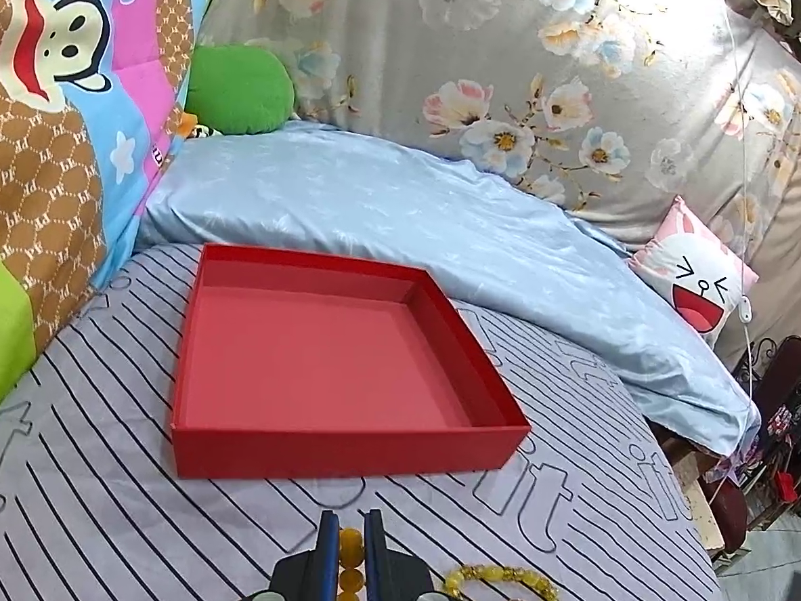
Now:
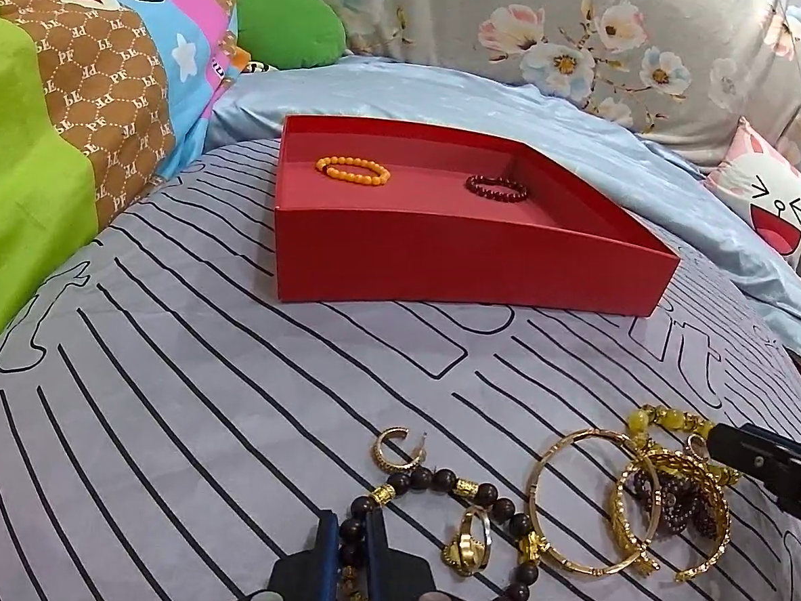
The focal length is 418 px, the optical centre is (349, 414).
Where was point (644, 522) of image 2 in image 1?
out of view
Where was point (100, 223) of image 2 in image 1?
[37, 350]
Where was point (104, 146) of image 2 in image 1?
[40, 278]
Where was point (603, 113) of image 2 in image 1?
[536, 190]
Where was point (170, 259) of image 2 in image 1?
[95, 415]
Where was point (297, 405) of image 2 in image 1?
[189, 573]
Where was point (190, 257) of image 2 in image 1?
[111, 415]
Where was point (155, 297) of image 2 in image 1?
[85, 458]
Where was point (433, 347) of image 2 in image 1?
[290, 525]
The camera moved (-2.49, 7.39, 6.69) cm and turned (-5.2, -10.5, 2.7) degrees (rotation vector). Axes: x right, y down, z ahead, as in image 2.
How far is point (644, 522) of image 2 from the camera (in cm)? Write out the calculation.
Match in image 1: out of view, so can't triangulate
Depth ≈ 13.6 cm
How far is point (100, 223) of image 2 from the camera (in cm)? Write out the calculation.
Match in image 1: (37, 350)
Lens distortion: too large to triangulate
Depth ≈ 25.1 cm
